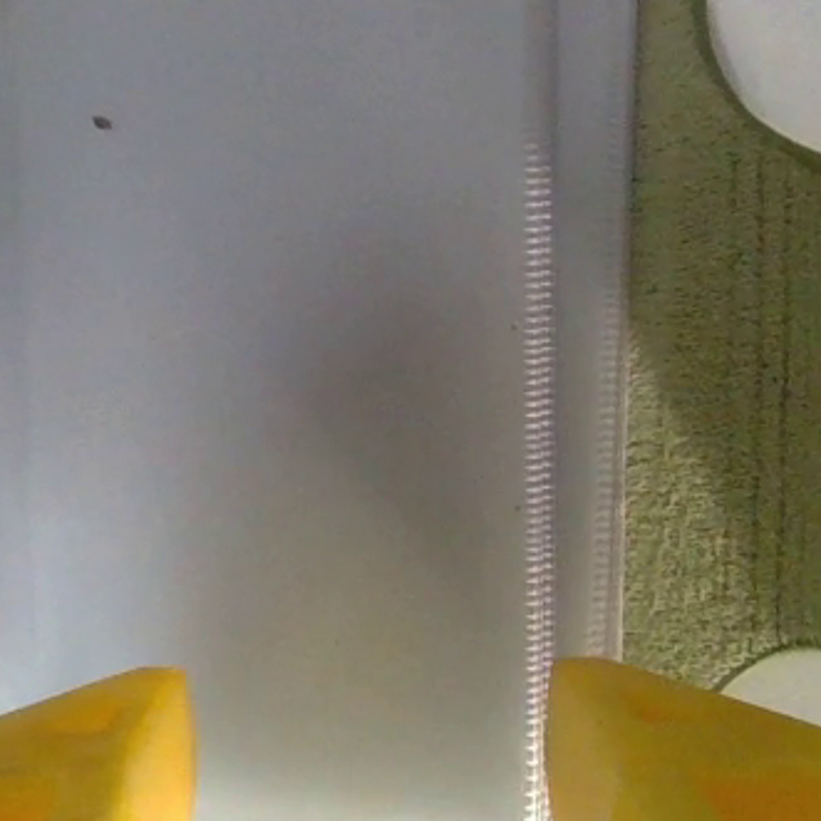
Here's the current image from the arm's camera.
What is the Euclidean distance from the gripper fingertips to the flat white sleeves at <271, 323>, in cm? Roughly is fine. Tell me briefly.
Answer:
4 cm in a straight line.
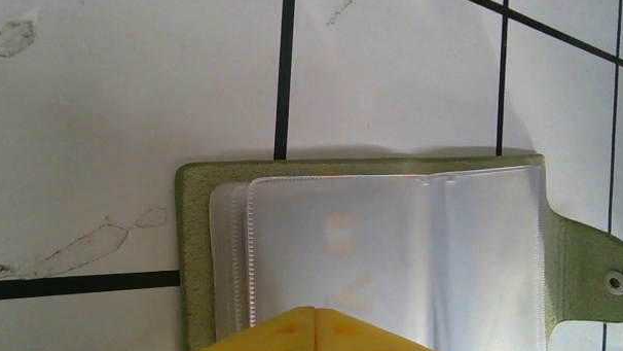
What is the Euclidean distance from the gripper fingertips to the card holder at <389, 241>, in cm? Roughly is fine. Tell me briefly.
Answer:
4 cm in a straight line.
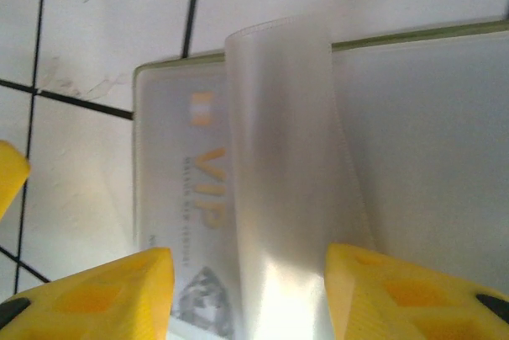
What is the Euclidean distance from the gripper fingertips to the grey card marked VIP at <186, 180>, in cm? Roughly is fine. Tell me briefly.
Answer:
4 cm in a straight line.
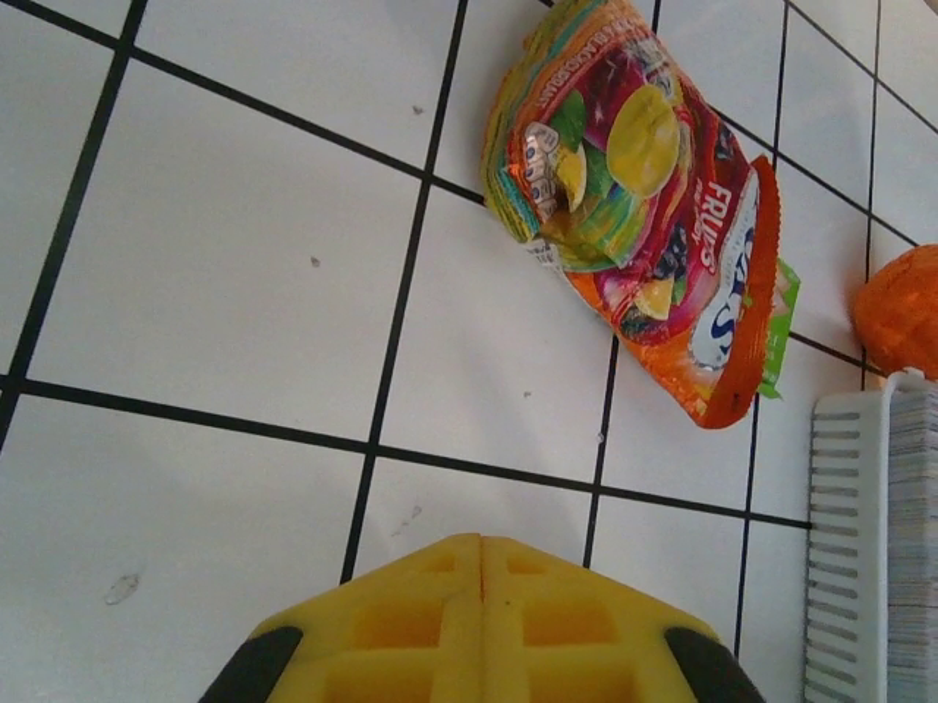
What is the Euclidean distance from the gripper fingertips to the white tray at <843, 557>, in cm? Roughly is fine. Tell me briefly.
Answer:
28 cm in a straight line.
